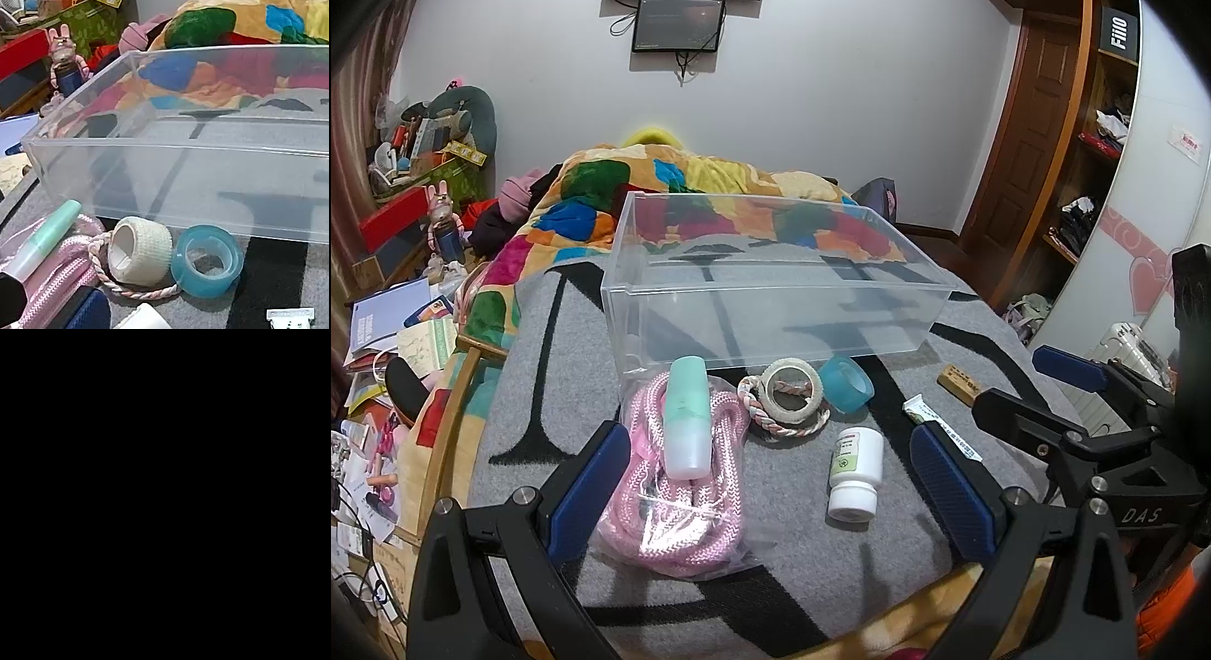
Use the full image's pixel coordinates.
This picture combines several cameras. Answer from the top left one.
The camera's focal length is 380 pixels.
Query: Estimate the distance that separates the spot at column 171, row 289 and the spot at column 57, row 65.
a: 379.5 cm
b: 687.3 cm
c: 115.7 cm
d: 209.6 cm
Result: c: 115.7 cm
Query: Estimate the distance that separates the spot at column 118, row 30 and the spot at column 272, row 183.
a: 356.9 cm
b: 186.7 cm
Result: b: 186.7 cm
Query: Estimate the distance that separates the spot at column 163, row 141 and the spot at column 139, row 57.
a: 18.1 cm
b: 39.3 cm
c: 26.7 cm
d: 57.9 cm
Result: a: 18.1 cm
